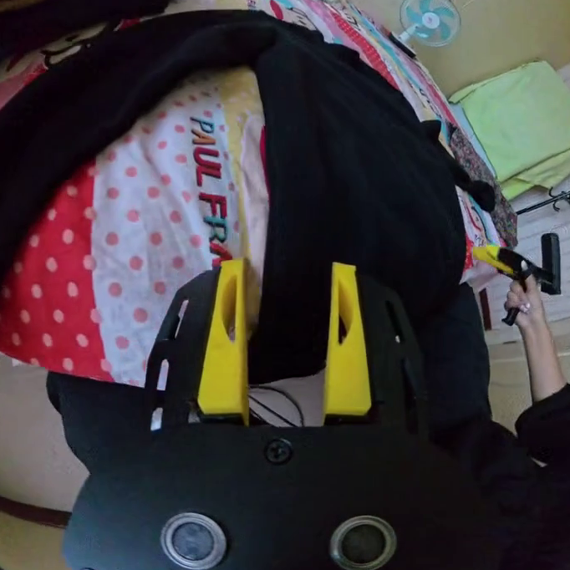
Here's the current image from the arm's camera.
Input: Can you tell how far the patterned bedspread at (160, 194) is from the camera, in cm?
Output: Roughly 13.6 cm from the viewpoint.
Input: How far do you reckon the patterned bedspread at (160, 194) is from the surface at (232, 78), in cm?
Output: Approximately 17.8 cm.
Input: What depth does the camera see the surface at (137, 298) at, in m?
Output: I'd estimate 0.130 m.
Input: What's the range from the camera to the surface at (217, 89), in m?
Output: Close to 0.182 m.
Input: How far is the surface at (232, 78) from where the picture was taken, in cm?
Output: The surface at (232, 78) sits about 19.4 cm away.
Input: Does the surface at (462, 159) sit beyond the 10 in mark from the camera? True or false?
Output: True.
